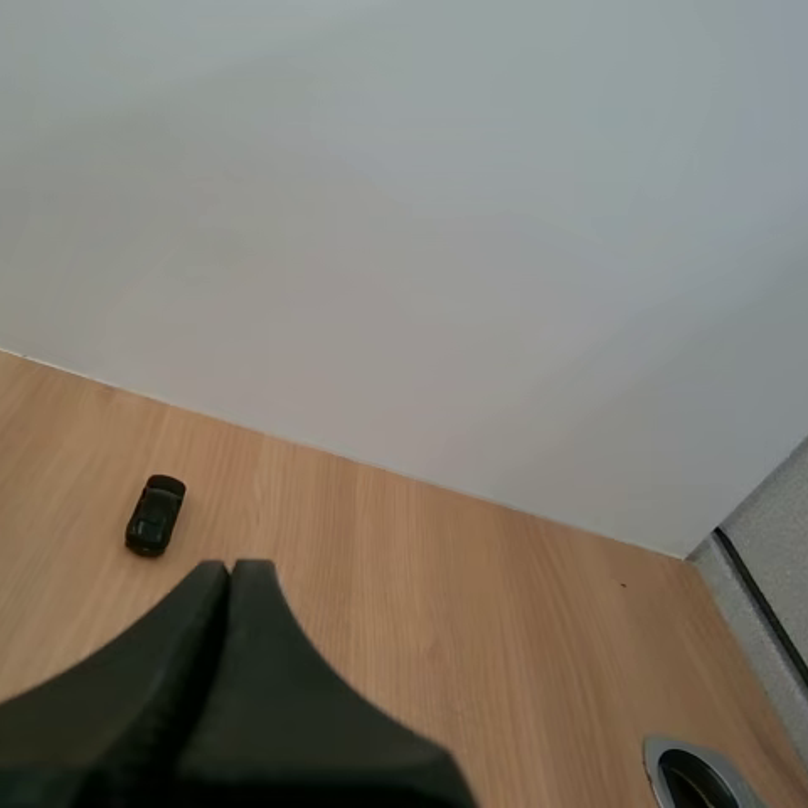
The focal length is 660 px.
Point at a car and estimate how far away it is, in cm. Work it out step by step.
Position in the image: (155, 514)
Endpoints: (136, 509), (176, 522)
Size in pixels = sqrt((176 - 136)^2 + (522 - 509)^2) = 42 px
True size ≈ 2.7 cm
Depth = focal length * true size / size in pixels = 660 * 2.7 / 42 = 42.4 cm
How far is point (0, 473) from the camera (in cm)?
42.7
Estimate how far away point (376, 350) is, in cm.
49.2
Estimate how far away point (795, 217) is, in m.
0.409
